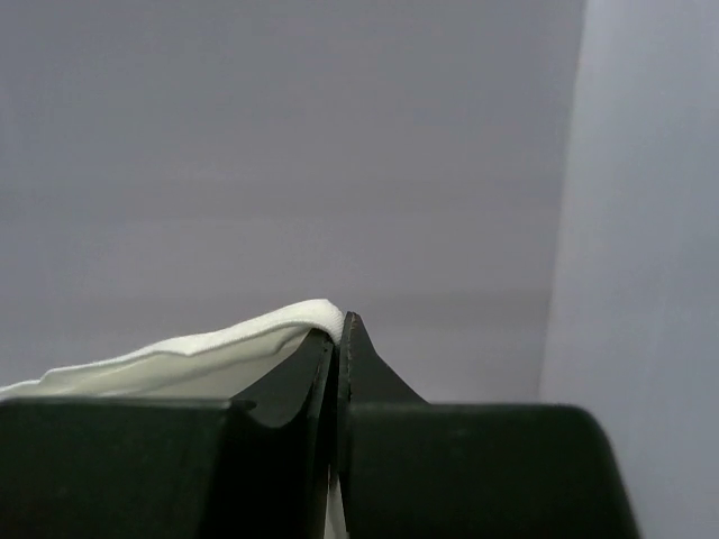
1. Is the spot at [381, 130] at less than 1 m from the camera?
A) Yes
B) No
A
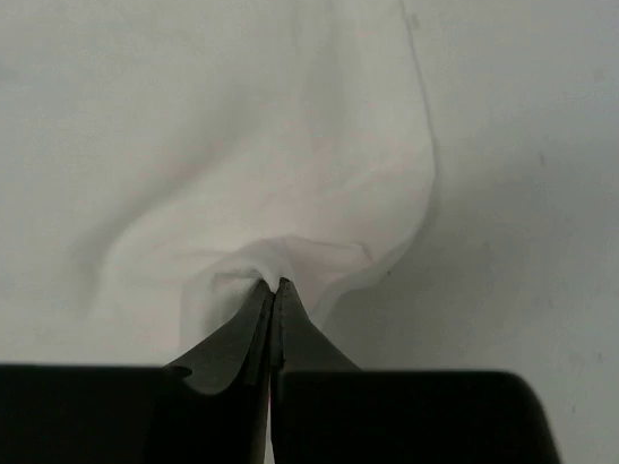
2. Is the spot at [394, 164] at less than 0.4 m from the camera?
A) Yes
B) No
A
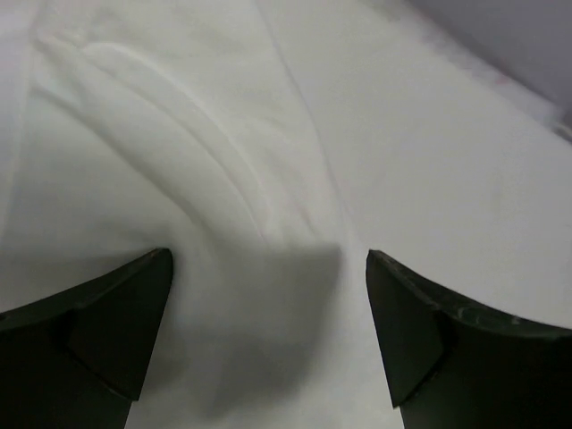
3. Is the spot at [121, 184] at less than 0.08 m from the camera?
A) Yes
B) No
B
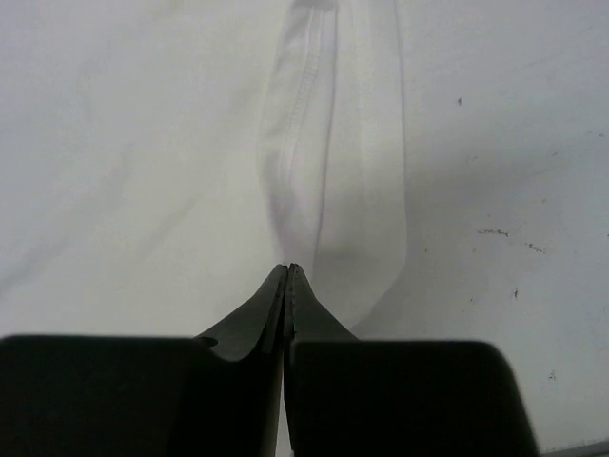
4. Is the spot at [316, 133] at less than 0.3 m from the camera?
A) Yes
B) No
A
